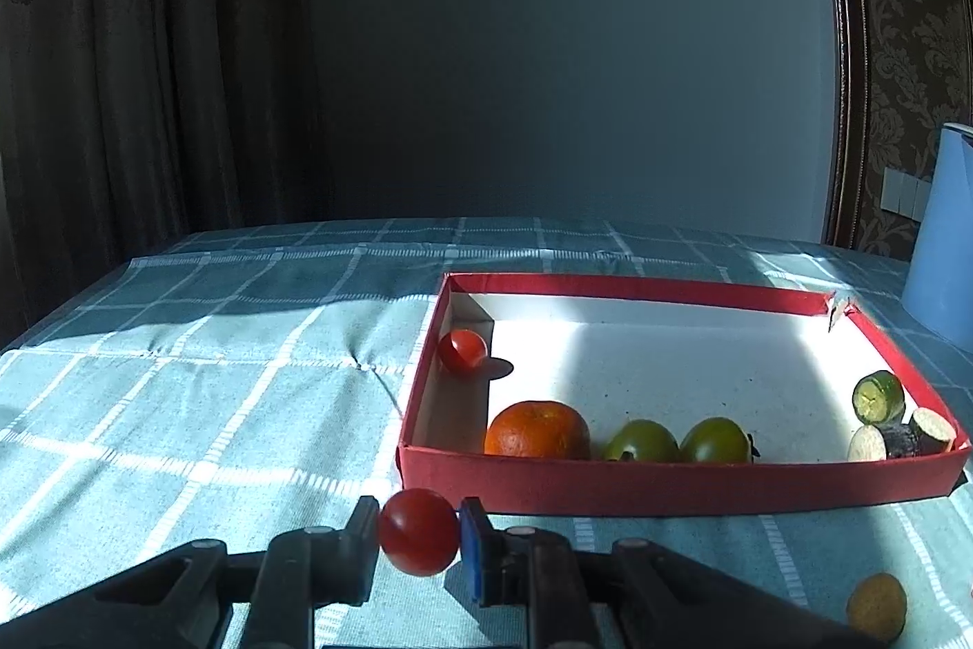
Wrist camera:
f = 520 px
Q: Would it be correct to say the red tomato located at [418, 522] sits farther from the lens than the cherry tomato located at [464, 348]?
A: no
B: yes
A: A
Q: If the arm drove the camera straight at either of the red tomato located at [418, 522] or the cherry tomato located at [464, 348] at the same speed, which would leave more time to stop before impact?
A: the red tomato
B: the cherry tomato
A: B
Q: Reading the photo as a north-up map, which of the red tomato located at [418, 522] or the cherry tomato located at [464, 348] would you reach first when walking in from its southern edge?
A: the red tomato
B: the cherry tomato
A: A
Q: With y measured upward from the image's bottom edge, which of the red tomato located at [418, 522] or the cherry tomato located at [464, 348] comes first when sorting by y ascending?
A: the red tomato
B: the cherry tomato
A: A
